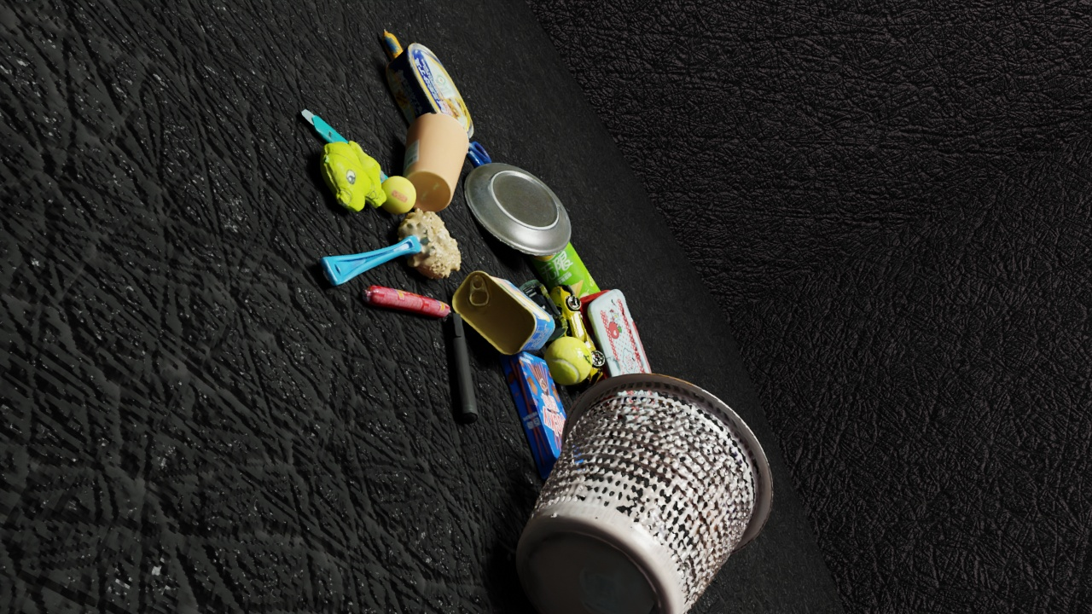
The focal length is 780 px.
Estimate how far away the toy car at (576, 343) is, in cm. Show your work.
Endpoints: (556, 287), (591, 380)
True size ≈ 14.2 cm
Size in pixels = √((591 − 556)² + (380 − 287)²) = 99 px
Distance = focal length × true size / size in pixels = 780 × 14.2 / 99 = 111.9 cm
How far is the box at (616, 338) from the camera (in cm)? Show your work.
Endpoints: (599, 292), (630, 374)
True size ≈ 12.8 cm
Size in pixels = √((630 − 599)² + (374 − 292)²) = 88 px
Distance = focal length × true size / size in pixels = 780 × 12.8 / 88 = 113.5 cm
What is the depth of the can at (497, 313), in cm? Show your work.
Endpoints: (462, 282), (541, 348)
True size ≈ 11.8 cm
Size in pixels = √((541 − 462)² + (348 − 282)²) = 103 px
Distance = focal length × true size / size in pixels = 780 × 11.8 / 103 = 89.4 cm
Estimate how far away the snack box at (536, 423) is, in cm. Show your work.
Endpoints: (502, 356), (546, 479)
True size ≈ 15.4 cm
Size in pixels = √((546 − 502)² + (479 − 356)²) = 131 px
Distance = focal length × true size / size in pixels = 780 × 15.4 / 131 = 91.7 cm
